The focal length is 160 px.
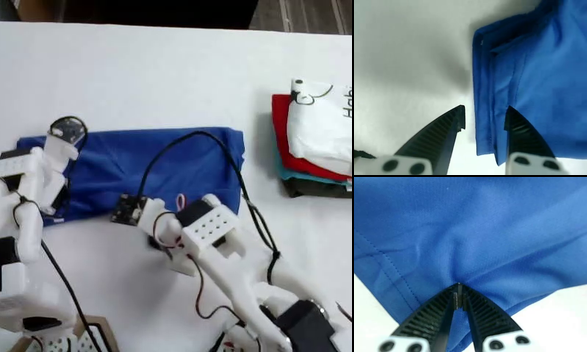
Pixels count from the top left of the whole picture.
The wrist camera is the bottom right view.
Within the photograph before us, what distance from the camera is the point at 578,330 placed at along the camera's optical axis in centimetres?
13.3

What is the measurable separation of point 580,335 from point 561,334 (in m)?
0.016

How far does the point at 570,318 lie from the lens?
0.129 metres

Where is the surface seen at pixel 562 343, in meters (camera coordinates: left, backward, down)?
(-0.077, -0.138, 0.066)

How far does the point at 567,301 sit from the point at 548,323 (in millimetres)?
23

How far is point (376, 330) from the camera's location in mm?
140

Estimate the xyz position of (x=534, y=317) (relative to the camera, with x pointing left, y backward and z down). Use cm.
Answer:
(-5.0, -12.9, 4.1)

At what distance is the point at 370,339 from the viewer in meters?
0.143

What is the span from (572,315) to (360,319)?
0.170 metres

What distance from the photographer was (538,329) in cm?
13.3

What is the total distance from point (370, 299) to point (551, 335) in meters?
0.149

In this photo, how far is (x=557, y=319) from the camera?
0.129m

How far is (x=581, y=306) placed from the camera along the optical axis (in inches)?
4.91

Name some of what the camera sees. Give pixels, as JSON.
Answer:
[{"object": "blue shirt", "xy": [474, 231]}]

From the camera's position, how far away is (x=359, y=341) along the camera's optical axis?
0.468 ft
